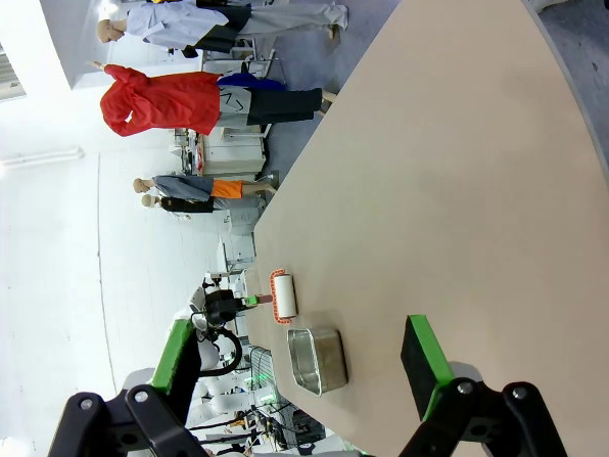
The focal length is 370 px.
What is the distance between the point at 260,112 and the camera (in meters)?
2.609

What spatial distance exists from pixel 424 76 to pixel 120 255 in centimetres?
543.0

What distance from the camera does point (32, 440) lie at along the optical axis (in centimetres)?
367.5

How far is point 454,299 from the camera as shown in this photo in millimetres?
354

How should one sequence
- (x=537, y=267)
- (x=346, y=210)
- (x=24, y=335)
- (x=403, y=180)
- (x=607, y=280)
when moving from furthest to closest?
(x=24, y=335)
(x=346, y=210)
(x=403, y=180)
(x=537, y=267)
(x=607, y=280)

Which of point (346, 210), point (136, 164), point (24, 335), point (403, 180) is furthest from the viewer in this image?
point (136, 164)

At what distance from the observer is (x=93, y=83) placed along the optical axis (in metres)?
4.034

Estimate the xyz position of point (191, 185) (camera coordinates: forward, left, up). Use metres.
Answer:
(4.351, 1.372, 0.522)

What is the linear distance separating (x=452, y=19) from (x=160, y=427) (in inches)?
15.13

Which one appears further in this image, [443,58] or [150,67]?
[150,67]

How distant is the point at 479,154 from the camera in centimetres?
30.5

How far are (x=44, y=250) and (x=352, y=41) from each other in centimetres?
500.2

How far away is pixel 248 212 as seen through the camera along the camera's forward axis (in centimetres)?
536.4

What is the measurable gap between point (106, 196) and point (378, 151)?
5620 millimetres

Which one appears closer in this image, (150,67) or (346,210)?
(346,210)

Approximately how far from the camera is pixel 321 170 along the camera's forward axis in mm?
665

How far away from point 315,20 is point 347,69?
0.398 m

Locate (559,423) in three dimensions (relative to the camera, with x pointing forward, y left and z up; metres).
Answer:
(0.219, -0.206, -0.158)

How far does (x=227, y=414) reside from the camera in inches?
81.63

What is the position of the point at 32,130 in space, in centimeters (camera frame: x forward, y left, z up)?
(417.0, 390.1, 141.2)

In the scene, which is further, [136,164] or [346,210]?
[136,164]

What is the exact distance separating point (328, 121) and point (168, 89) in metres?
2.147

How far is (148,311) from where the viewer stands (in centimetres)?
491.1
